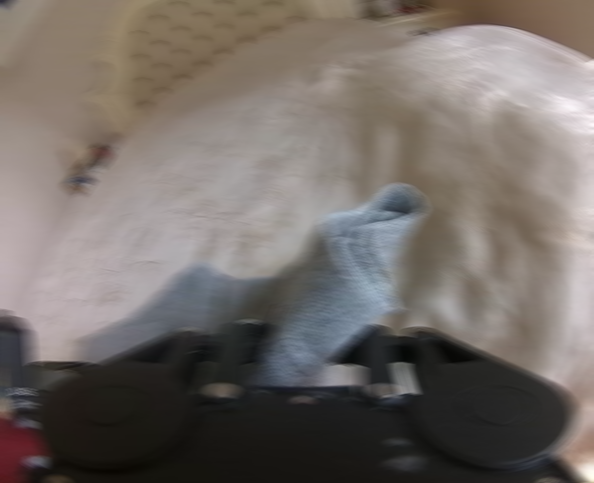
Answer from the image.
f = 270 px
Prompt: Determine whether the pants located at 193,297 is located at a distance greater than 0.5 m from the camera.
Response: No

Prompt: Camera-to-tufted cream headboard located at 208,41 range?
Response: 1.375 m

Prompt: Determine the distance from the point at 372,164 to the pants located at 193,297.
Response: 0.270 m

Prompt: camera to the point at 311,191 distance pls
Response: 0.359 m

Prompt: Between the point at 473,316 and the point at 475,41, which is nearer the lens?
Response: The point at 473,316

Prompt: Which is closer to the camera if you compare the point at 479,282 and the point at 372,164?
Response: The point at 479,282

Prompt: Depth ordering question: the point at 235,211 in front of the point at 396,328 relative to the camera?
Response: No

